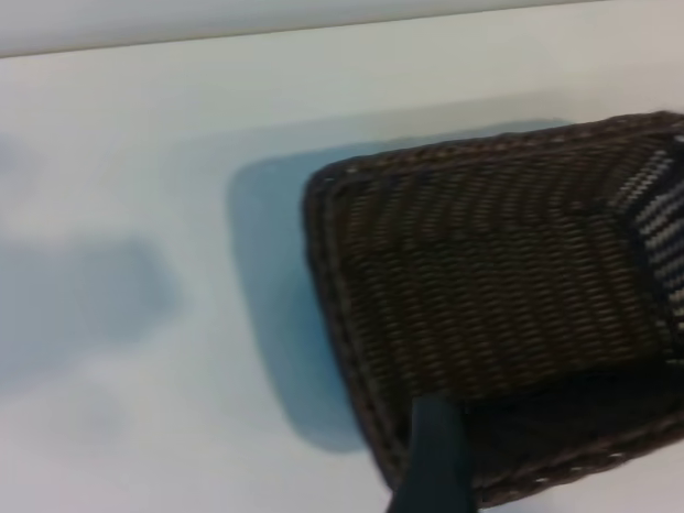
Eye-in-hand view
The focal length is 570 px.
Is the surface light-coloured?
Yes, the surface is mostly white.
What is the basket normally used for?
Holding or storing things.
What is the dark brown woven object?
A basket.
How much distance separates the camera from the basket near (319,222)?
Roughly 0.358 metres.
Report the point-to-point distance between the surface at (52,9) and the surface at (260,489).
Roughly 0.385 metres.
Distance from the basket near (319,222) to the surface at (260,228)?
Roughly 0.070 metres.
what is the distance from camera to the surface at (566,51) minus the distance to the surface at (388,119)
Roughly 0.089 metres.
